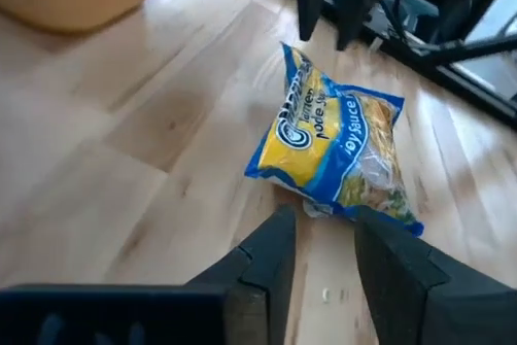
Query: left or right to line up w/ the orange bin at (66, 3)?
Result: left
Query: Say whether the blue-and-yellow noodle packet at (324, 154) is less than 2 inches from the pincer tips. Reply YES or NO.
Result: NO
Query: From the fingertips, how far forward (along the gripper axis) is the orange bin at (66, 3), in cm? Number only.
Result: 11.5
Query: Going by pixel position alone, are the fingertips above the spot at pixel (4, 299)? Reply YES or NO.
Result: YES
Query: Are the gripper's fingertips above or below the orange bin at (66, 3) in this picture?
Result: below
